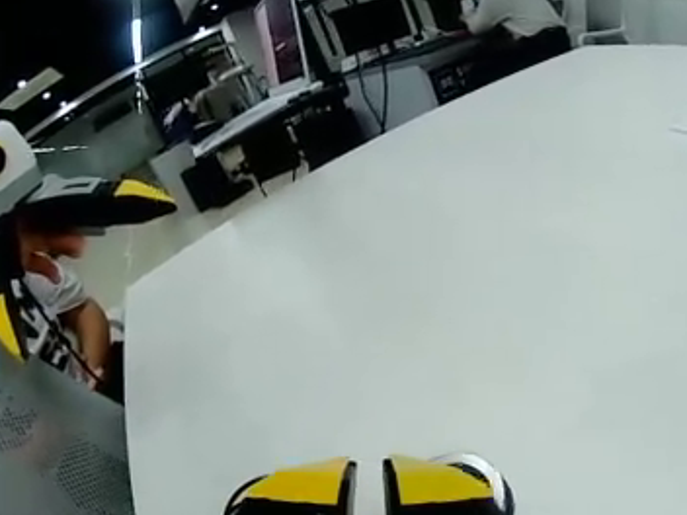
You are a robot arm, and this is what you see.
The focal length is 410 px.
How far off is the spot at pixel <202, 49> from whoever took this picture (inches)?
~174 inches

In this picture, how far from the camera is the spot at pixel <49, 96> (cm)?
~400 centimeters

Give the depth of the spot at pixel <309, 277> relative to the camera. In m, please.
~0.35 meters

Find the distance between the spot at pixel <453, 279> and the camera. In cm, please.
~27 centimeters

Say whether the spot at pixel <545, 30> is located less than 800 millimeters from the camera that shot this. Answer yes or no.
no

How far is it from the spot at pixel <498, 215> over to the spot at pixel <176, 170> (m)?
~3.71 meters

